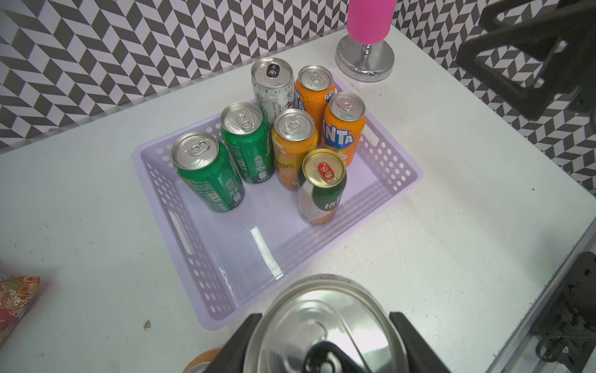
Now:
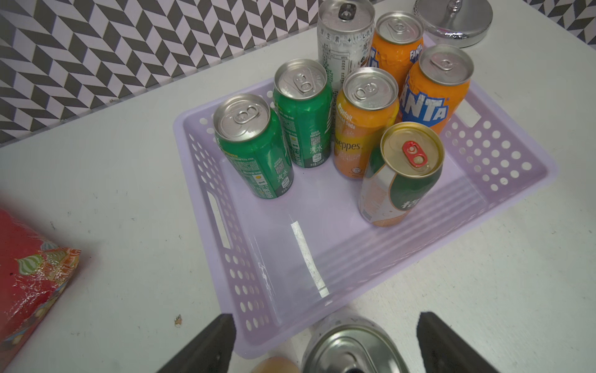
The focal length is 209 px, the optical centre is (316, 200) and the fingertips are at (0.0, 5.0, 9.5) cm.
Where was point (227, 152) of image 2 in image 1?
[184, 178]
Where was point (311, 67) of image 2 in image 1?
[250, 108]
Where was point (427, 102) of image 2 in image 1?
[338, 132]
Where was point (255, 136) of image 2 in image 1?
[207, 165]
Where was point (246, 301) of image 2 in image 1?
[210, 293]
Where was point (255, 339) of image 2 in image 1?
[219, 317]
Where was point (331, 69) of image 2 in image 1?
[265, 109]
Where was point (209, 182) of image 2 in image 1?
[169, 202]
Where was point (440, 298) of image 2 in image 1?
[362, 272]
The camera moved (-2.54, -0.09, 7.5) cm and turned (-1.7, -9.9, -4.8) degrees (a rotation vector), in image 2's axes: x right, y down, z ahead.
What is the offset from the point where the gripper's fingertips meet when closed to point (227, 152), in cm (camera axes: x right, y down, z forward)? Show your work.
Match in image 1: (184, 178)
Lens distortion: small, but non-square pixels can throw off triangulation
Depth by eye ≈ 20.4 cm
Right of the camera ≈ -8.7 cm
Down from the camera ≈ -4.3 cm
Offset = (right, down, depth) − fingertips = (-8.7, -4.3, 20.4) − (0.0, 5.0, 9.5) = (-8.7, -9.3, 10.9) cm
Between the fingers? no
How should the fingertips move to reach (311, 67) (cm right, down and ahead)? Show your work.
Match in image 1: (250, 108)
Lens distortion: small
Without the rotation = (250, 108) rotated by (1.7, 9.9, 4.8) degrees = (295, 100)
Parallax in y = 100 − 67 = 33 px
Pixels from centre = 100 − 200 = -100 px
Depth = (focal length × move down − pixels from centre × move ahead) ÷ parallax = (209 × (-0.09) − (-100) × 7.5) ÷ 33 = (-18.81 − (-750)) ÷ 33 = 731.19 ÷ 33 = 22.2 cm
Right of the camera ≈ -0.5 cm
Down from the camera ≈ -13.2 cm
Offset = (right, down, depth) − fingertips = (-0.5, -13.2, 22.2) − (0.0, 5.0, 9.5) = (-0.5, -18.2, 12.7) cm
Between the fingers? no
